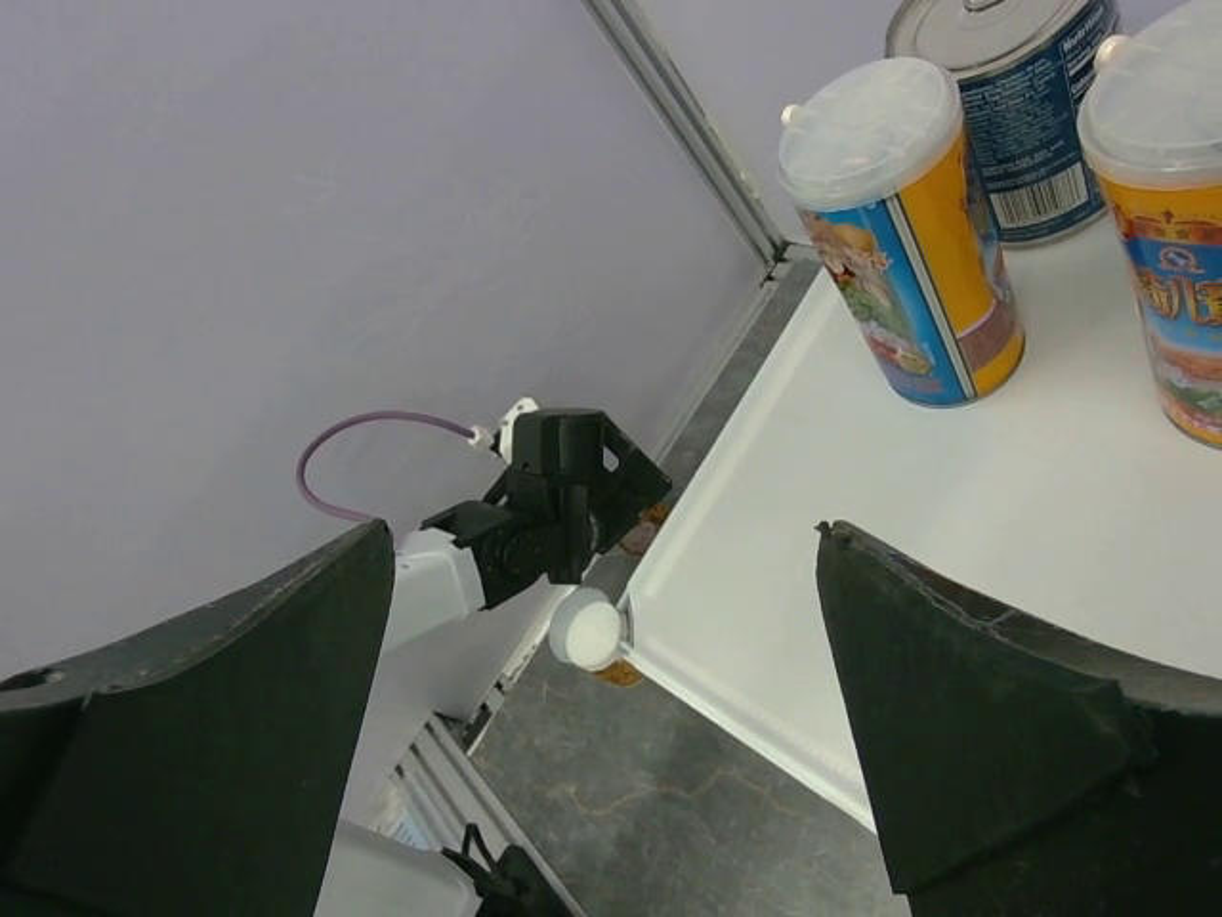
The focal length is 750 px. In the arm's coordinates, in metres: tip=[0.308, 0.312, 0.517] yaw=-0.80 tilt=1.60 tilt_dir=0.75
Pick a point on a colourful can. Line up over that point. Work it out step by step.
Colourful can: at (875, 176)
Where the gripper would land: (913, 793)
Error right in the picture ≈ 0.074 m (measured parallel to the ground, though from here the point appears left of the landing spot)
Error up in the picture ≈ 0.152 m
Picture right, in the arm's axes = (cos(yaw), sin(yaw)) = (cos(-0.80), sin(-0.80)) = (0.697, -0.717)
Picture up, in the arm's axes = (-sin(yaw), cos(yaw)) = (0.717, 0.697)
Move = error right × picture right + error up × picture up = 0.074 × (0.697, -0.717) + 0.152 × (0.717, 0.697) = (0.161, 0.053) m
Target = tip + move = (0.308, 0.312) + (0.161, 0.053) = (0.469, 0.365) m
Distance to move = √(0.161² + 0.053²) = 0.169 m
Lined up to begin with (within 0.02 m)? 0.169 ≥ 0.02, so no
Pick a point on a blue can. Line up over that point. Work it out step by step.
Blue can: at (1020, 56)
Where the gripper would land: (913, 793)
Error right in the picture ≈ 0.138 m
Error up in the picture ≈ 0.216 m
Picture right, in the arm's axes = (cos(yaw), sin(yaw)) = (cos(-0.80), sin(-0.80)) = (0.697, -0.717)
Picture up, in the arm's axes = (-sin(yaw), cos(yaw)) = (0.717, 0.697)
Move = error right × picture right + error up × picture up = 0.138 × (0.697, -0.717) + 0.216 × (0.717, 0.697) = (0.251, 0.052) m
Target = tip + move = (0.308, 0.312) + (0.251, 0.052) = (0.559, 0.364) m
Distance to move = √(0.251² + 0.052²) = 0.256 m
Lined up to begin with (within 0.02 m)? 0.256 ≥ 0.02, so no
